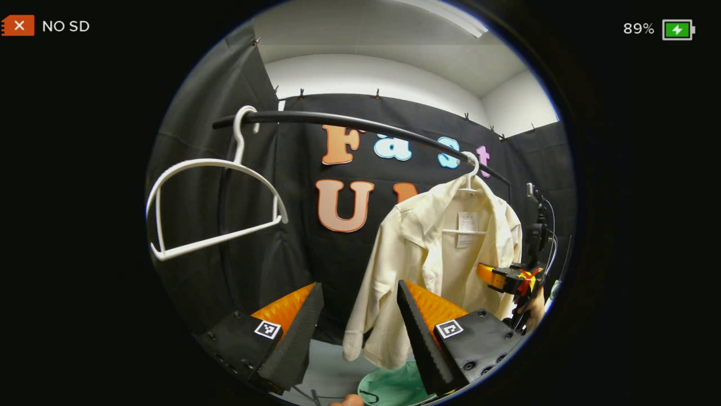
[INFO] the jacket at (434, 253) camera depth: 11.6 inches
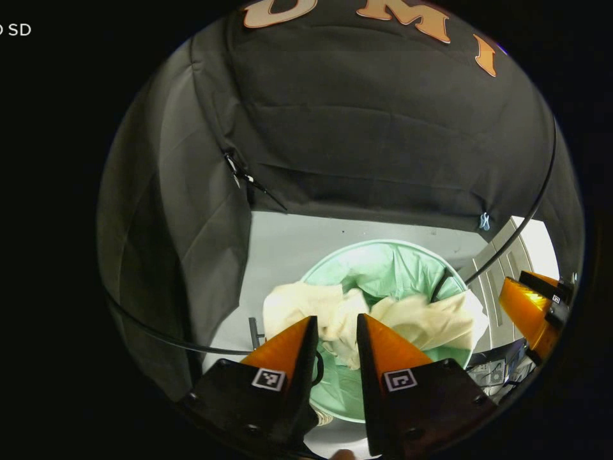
[INFO] the light grey floor at (287, 240) camera depth: 38.5 inches
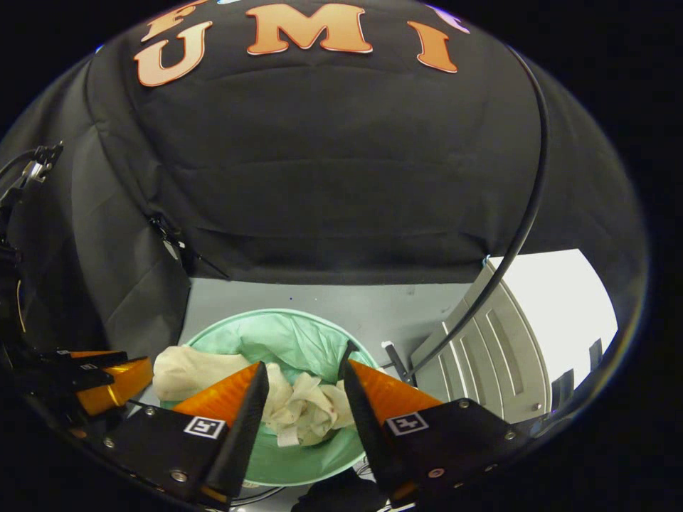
[INFO] the spot at pixel (420, 201) camera depth: 31.1 inches
